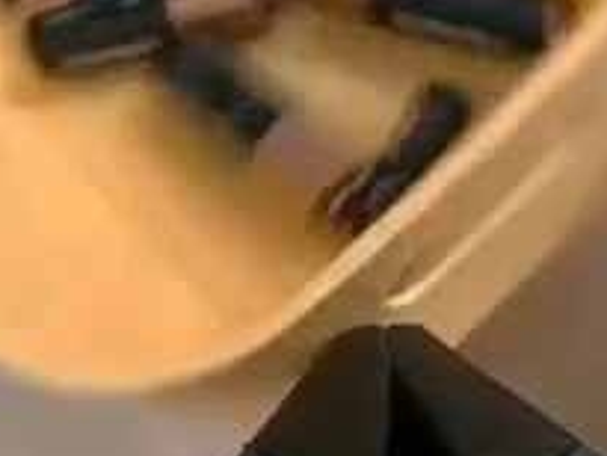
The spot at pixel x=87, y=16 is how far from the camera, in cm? ~19.6 centimetres
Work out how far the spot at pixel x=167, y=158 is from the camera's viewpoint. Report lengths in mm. ~200 millimetres
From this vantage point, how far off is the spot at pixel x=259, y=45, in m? ~0.198 metres
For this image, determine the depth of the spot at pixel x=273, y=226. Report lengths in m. ~0.189 metres
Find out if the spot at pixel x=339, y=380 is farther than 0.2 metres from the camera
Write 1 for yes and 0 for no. 0
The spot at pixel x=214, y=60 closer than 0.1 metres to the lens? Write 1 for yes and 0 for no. 0
